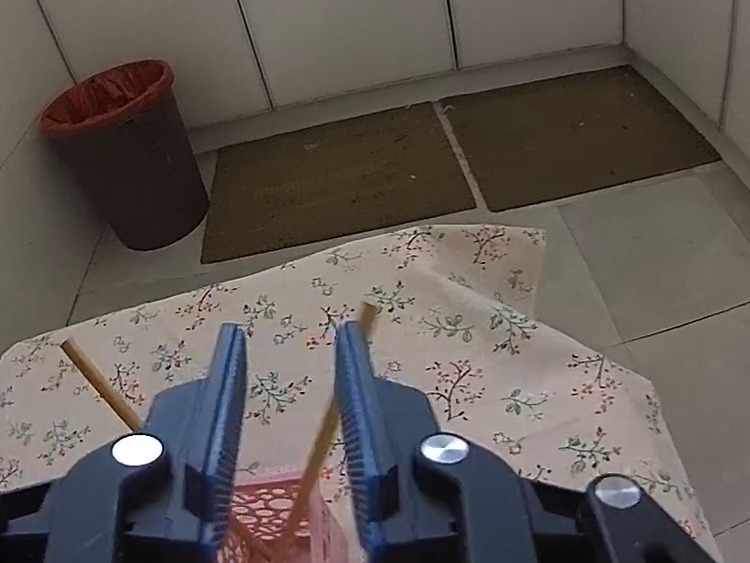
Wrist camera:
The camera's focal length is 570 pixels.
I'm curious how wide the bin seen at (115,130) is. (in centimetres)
Roughly 21.7 centimetres
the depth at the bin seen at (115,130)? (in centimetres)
Roughly 90.4 centimetres
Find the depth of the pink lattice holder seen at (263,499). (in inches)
Roughly 11.2 inches
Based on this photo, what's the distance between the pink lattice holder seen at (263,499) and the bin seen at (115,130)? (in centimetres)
Roughly 73.6 centimetres
